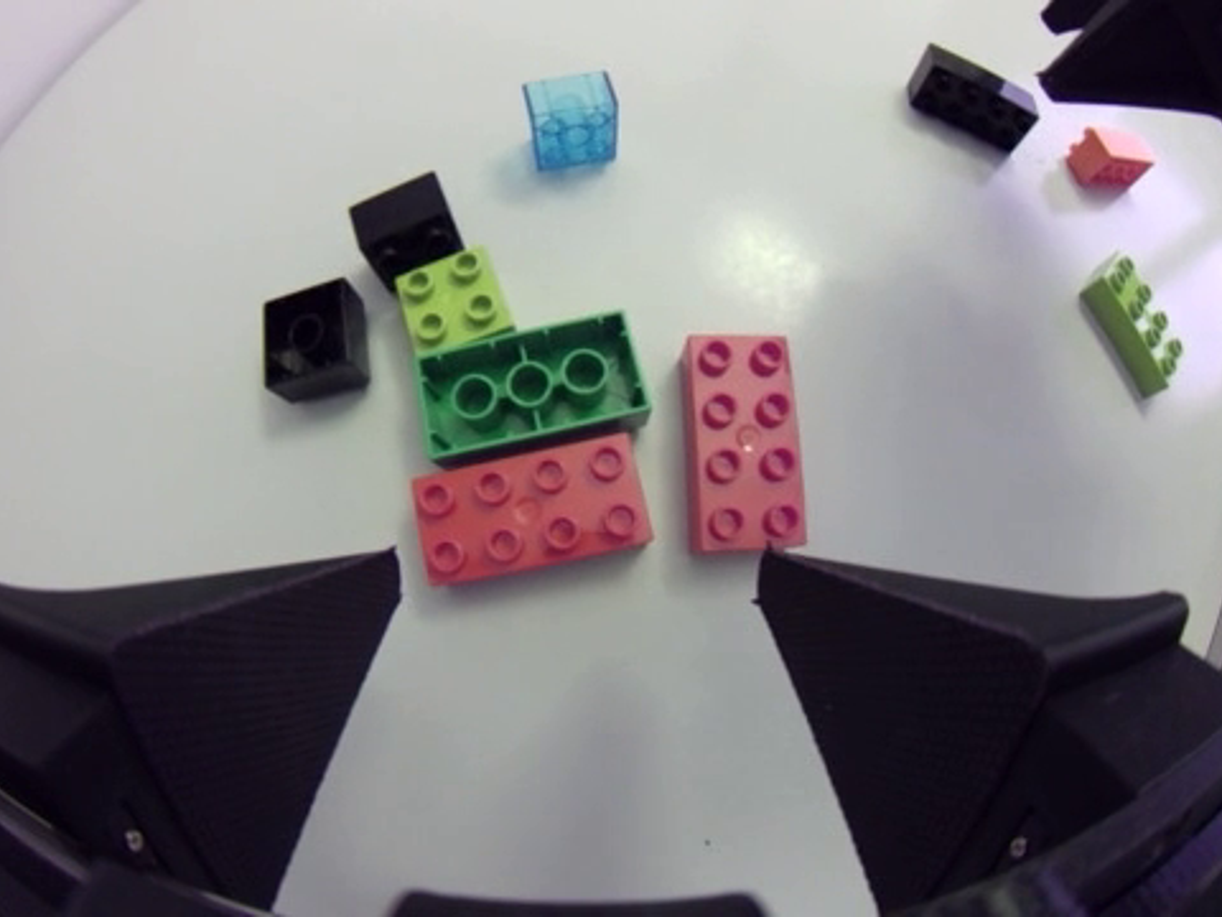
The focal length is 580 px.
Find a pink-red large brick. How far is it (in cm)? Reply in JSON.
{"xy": [744, 475], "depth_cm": 15.4}
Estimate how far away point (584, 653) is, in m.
0.16
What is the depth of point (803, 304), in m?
0.19
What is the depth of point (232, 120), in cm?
23.0
